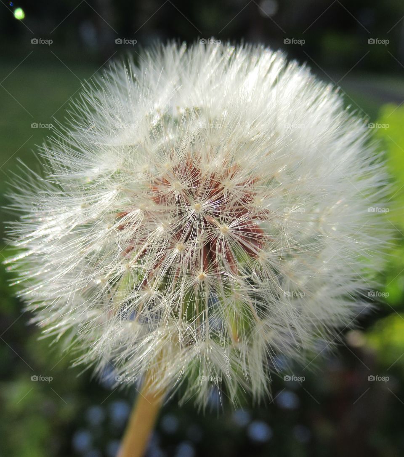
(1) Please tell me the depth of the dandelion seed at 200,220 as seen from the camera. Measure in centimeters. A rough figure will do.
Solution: It's 6 cm away.
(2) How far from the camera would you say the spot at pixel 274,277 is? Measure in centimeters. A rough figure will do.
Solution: I'd estimate 6 cm.
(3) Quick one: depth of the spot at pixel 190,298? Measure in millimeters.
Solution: I'd say 57 mm.
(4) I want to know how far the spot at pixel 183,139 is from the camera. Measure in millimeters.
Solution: 58 mm or so.
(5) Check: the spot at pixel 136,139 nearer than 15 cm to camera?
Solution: Yes
